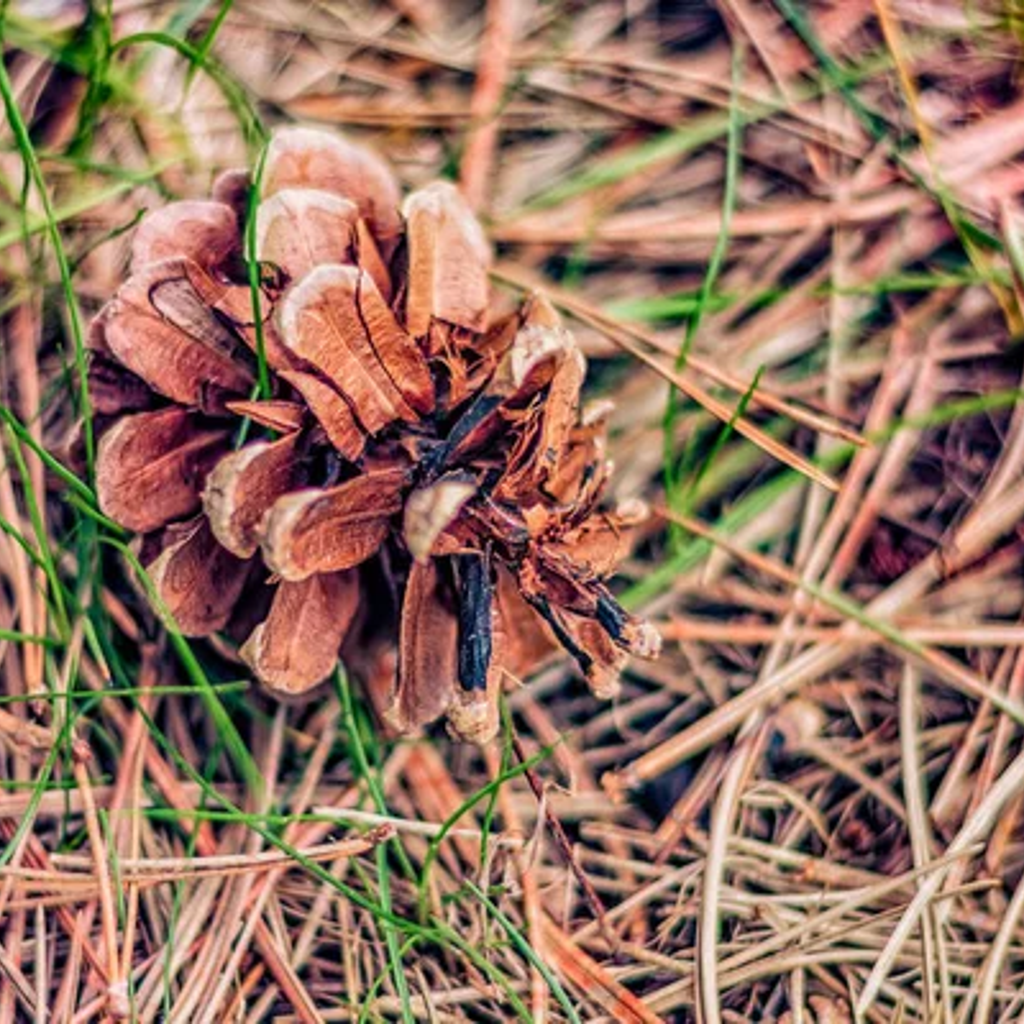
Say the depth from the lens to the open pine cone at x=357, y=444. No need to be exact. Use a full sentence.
Along the camera's viewing axis, the open pine cone at x=357, y=444 is 16 cm out.
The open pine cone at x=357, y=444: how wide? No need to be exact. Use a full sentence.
The width of the open pine cone at x=357, y=444 is 4 cm.
